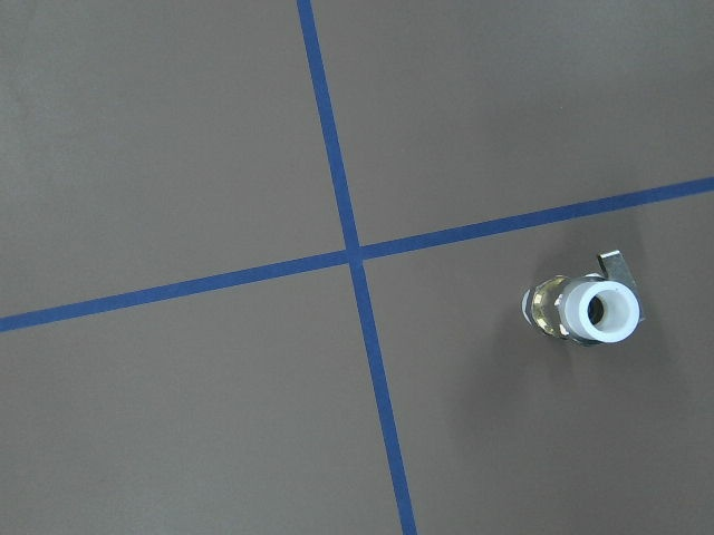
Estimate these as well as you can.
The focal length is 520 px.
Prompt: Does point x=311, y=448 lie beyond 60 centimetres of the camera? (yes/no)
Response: no

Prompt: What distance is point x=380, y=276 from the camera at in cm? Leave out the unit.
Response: 37.2

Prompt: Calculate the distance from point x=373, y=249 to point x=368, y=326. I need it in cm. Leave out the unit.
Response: 5.5

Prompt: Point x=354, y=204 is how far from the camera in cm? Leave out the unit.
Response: 37.3

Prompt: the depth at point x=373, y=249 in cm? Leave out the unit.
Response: 37.2

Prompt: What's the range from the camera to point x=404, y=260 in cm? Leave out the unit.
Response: 37.3

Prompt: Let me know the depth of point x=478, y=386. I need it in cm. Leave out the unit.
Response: 37.3

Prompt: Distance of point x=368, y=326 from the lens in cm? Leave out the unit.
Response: 37.2

